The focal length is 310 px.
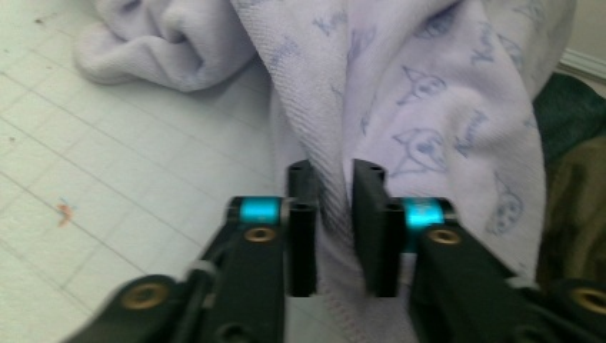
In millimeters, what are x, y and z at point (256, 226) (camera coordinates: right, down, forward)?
(-11, 13, 73)

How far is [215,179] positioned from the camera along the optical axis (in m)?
0.14

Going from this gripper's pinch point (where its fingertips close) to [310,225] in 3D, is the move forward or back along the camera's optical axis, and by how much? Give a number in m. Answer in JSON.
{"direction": "back", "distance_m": 0.036}

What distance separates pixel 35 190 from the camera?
0.14 meters

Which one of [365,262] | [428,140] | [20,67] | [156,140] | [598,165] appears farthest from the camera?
[598,165]

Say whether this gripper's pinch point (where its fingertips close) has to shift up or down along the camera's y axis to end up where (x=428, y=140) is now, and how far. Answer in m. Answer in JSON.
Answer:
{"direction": "up", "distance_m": 0.020}

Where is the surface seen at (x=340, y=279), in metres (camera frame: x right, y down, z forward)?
(0.012, 0.034, 0.097)

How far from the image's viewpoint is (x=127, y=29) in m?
0.17

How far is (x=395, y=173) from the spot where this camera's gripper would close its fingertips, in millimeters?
27

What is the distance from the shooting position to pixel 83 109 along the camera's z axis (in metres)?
0.16

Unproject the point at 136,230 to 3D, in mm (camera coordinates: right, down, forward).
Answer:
(-69, 24, 127)

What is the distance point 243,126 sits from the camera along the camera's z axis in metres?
0.15

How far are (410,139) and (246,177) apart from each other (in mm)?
72

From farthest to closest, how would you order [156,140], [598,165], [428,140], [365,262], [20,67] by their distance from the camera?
[598,165]
[20,67]
[156,140]
[428,140]
[365,262]

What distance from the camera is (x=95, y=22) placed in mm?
187

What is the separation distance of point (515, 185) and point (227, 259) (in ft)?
0.40

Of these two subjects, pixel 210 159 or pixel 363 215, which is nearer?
pixel 363 215

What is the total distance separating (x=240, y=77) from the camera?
0.544ft

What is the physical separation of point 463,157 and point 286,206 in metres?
0.09

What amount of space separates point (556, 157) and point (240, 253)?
0.29 meters

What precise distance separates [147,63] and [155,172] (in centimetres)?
6.0

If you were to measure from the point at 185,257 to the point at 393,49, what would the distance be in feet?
0.43

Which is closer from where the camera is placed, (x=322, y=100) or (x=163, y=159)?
(x=322, y=100)

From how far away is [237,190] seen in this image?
0.14 metres

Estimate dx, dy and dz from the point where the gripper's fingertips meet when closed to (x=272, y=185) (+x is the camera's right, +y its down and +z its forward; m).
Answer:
(-0.023, -0.002, 0.019)

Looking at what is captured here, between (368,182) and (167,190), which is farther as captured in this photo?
(167,190)

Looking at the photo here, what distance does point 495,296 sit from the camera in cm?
5.3
